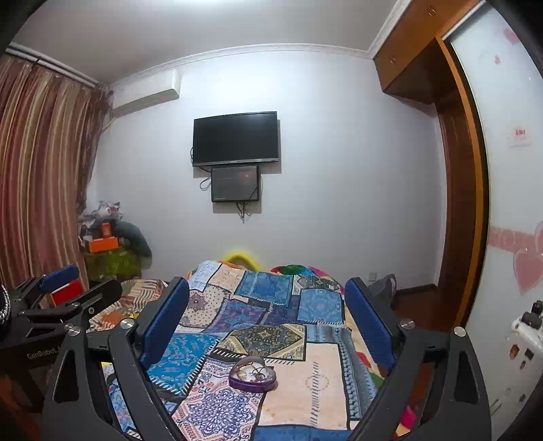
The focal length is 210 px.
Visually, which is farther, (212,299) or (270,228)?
(270,228)

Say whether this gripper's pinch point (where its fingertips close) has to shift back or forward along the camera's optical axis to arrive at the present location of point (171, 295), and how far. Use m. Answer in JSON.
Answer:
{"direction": "back", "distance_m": 0.026}

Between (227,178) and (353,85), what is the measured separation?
149.9cm

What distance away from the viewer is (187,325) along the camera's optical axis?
705 millimetres

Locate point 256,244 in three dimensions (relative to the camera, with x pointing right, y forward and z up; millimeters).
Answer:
(-62, 1777, -170)

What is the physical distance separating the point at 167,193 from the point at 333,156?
1512mm

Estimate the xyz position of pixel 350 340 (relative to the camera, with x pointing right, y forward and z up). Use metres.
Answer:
(0.284, 0.570, -0.378)

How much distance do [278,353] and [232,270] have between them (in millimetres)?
653

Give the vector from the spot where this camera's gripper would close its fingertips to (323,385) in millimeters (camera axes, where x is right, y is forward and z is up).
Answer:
(129, 215, -313)

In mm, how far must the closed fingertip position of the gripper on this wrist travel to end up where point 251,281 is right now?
934

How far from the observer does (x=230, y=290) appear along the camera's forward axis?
0.935m

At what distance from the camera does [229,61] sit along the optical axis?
159.7 centimetres

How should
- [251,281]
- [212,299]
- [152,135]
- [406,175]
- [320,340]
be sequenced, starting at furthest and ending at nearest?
[152,135]
[406,175]
[251,281]
[212,299]
[320,340]

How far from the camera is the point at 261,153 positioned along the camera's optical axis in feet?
5.296

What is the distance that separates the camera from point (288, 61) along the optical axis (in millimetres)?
1560

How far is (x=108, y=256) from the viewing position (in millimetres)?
1392

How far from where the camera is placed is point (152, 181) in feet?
5.845

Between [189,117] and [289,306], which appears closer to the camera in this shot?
[289,306]

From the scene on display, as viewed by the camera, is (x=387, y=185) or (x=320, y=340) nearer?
(x=320, y=340)

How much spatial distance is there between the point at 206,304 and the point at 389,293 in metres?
1.432

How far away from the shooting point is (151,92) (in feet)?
5.104

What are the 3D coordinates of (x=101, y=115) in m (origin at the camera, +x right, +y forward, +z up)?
(-1.903, 1.647, 1.280)

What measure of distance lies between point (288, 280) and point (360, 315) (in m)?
0.949

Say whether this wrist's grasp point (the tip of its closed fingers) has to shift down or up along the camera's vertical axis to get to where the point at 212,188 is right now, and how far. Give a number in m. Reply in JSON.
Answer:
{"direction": "up", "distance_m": 0.330}

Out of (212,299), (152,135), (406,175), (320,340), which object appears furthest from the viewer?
(152,135)

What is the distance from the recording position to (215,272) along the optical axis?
102.7 centimetres

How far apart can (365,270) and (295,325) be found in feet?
4.618
